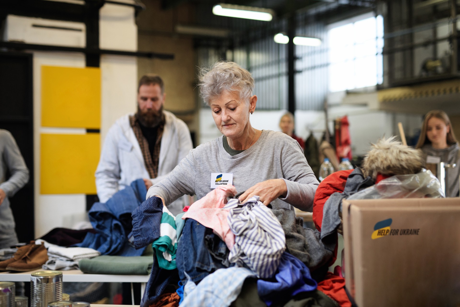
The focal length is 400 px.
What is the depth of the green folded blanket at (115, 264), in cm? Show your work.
Edge pixels: (78, 264), (152, 264)
Real size: about 39.2 cm
Apparent size = 152 - 78 = 74 px
Distance from the camera = focal length * real size / apparent size = 400 * 39.2 / 74 = 211.9 cm
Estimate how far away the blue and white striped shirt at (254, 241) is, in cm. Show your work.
Edge pixels: (257, 196), (257, 277)
Real size: about 24.4 cm
Apparent size = 277 - 196 = 81 px
Distance from the camera = focal length * real size / apparent size = 400 * 24.4 / 81 = 120.5 cm
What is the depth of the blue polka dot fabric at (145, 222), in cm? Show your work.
Edge pixels: (149, 198), (141, 247)
Real size: about 18.5 cm
Apparent size = sqrt((149 - 141)^2 + (247 - 198)^2) = 50 px
Distance from the camera = focal length * real size / apparent size = 400 * 18.5 / 50 = 148.0 cm
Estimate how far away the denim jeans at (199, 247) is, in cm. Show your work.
Edge pixels: (195, 220), (196, 283)
Real size: about 20.4 cm
Apparent size = sqrt((196 - 195)^2 + (283 - 220)^2) = 63 px
Distance from the camera = focal length * real size / apparent size = 400 * 20.4 / 63 = 129.5 cm
